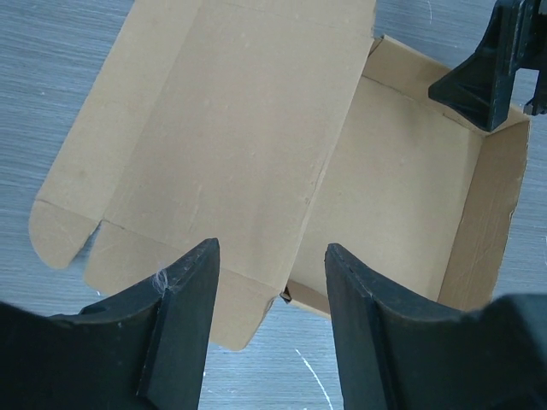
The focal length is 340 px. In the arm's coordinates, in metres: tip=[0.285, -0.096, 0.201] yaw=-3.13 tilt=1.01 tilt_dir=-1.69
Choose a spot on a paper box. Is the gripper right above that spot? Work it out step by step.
Paper box: pixel (419, 196)
Spot straight below the gripper: (238, 244)
Gap right in the image ≈ 0.208 m
Gap up in the image ≈ 0.055 m
Image right, in the arm's axes = (cos(yaw), sin(yaw)) = (cos(-3.13), sin(-3.13)) = (-1.000, -0.012)
Image up, in the arm's axes = (-sin(yaw), cos(yaw)) = (0.012, -1.000)
Move = gap right * image right + gap up * image up = 0.208 * (-1.000, -0.012) + 0.055 * (0.012, -1.000) = (-0.207, -0.057) m
New position = tip + move = (0.285, -0.096) + (-0.207, -0.057) = (0.078, -0.153) m
Distance to move = sqrt((-0.207)^2 + (-0.057)^2) = 0.215 m
Lined up (within 0.02 m)? 0.215 >= 0.02, so no
